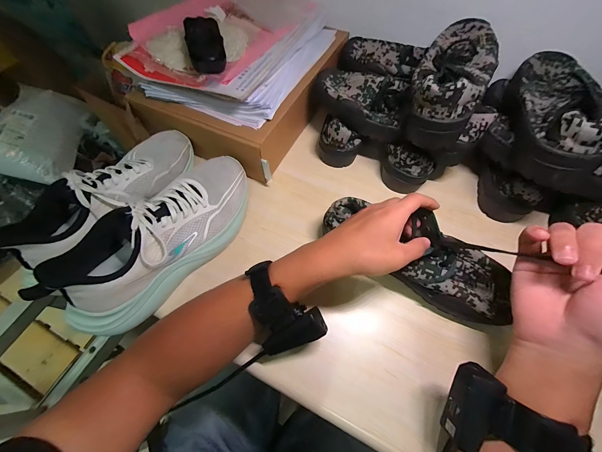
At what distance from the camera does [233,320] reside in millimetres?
253

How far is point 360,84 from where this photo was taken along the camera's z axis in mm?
420

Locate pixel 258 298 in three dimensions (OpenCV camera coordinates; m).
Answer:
(-0.043, 0.073, 0.259)

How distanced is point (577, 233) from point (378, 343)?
223 millimetres

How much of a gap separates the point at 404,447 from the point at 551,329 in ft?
0.61

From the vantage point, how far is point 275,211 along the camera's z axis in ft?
1.37

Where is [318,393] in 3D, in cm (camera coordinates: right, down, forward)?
(2.0, 19.2, 29.3)

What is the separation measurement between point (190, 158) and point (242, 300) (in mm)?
274

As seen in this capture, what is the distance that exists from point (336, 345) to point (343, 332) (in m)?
0.02

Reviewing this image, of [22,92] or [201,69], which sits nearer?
[201,69]

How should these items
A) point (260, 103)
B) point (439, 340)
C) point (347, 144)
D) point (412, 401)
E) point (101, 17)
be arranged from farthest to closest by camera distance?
point (101, 17)
point (347, 144)
point (260, 103)
point (439, 340)
point (412, 401)

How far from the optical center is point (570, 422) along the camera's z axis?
0.21 metres

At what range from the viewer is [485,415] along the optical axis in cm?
22.2

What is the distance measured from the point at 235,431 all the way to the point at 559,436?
17.72 inches

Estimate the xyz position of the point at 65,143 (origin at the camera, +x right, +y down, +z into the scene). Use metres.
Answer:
(-0.719, -0.254, 0.782)

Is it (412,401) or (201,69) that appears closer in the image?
(412,401)

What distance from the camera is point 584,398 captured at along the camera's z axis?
20.8 centimetres

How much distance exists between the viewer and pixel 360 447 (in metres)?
0.44

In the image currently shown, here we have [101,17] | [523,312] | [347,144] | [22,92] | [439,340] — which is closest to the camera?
[523,312]

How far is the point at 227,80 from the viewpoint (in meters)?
0.38

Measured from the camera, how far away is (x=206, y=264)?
1.205 feet

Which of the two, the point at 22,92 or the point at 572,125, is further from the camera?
the point at 22,92

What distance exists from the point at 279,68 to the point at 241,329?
394 millimetres
